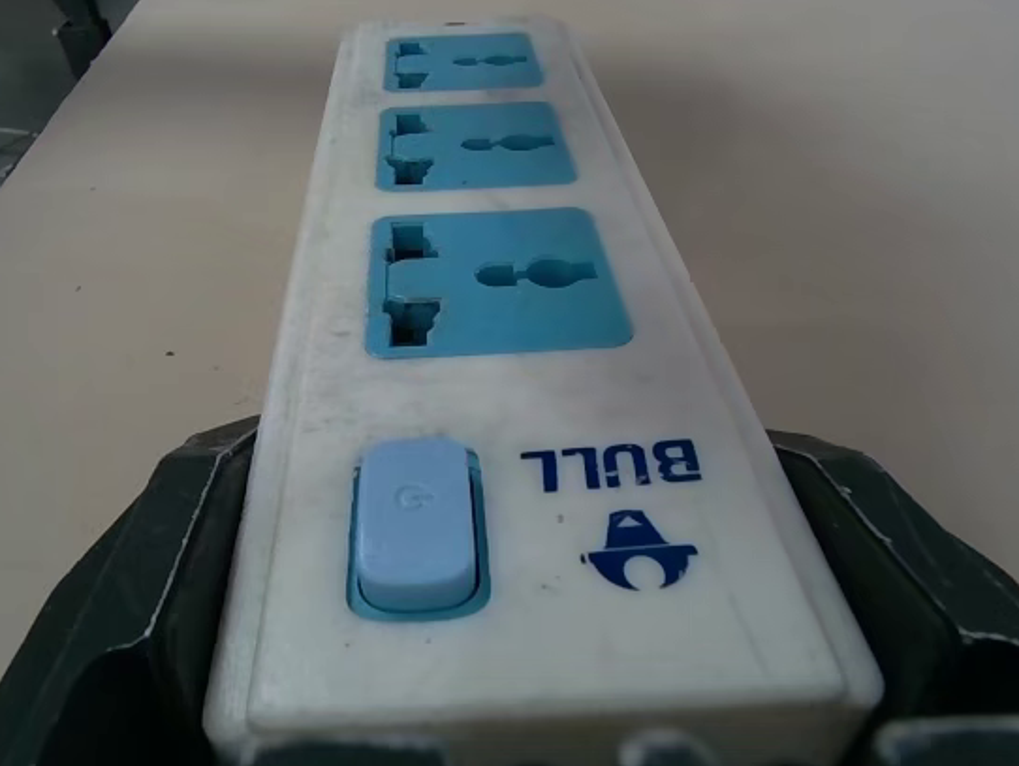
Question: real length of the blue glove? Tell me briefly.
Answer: The camera can't see the blue glove from here.

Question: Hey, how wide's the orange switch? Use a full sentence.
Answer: I don't see the orange switch anywhere in the frame.

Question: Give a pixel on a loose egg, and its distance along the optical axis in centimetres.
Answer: I don't see the loose egg anywhere in the frame.

Question: Figure out the length of the pale blue switch. Use a full sentence.
Answer: The true length of the pale blue switch, not its pixel size, is 1.7 centimetres.

